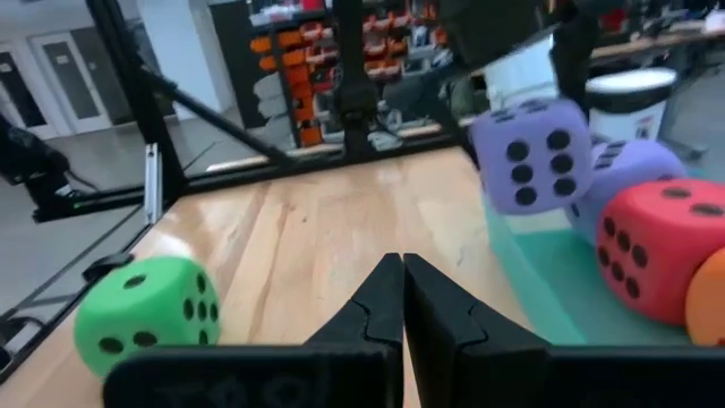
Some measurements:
### Guess how far the red die at (663, 243) is from the lens. No need to be exact. Write numbers in words.
twenty-three centimetres

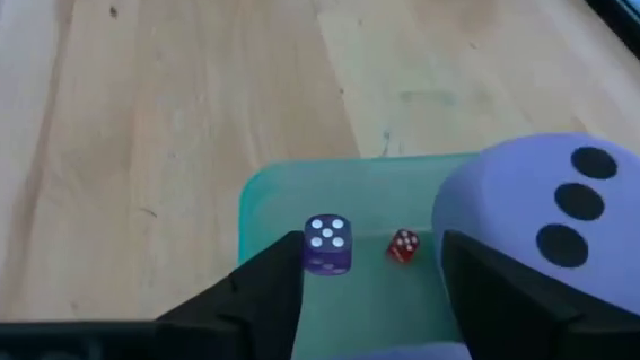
### Guess how far the flat translucent teal tray at (279, 193) is from the lens. No need to be exact. Write numbers in words.
twenty-one centimetres

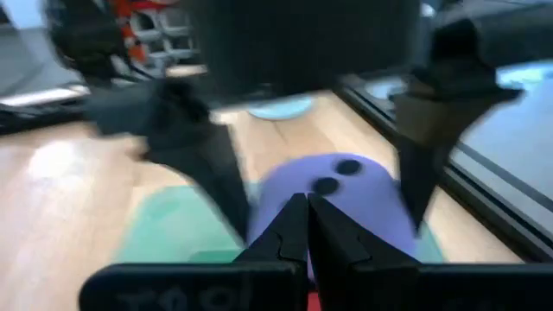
### Guess how far the purple die at (346, 185) is from the lens. No need to be exact. Write numbers in words.
fifteen centimetres

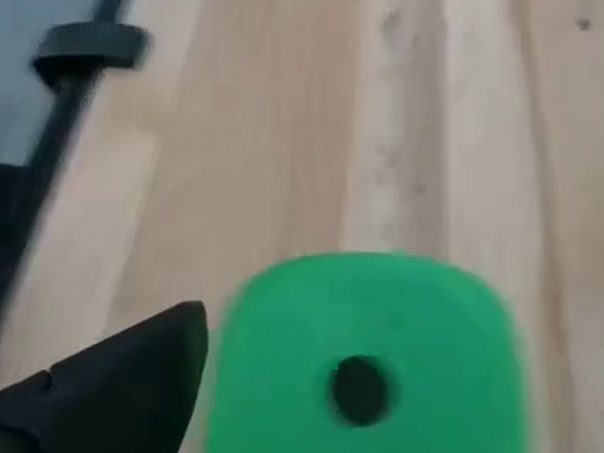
### Guess how far the green die at (362, 387) is from the lens. No need to be exact. Write numbers in words.
eleven centimetres

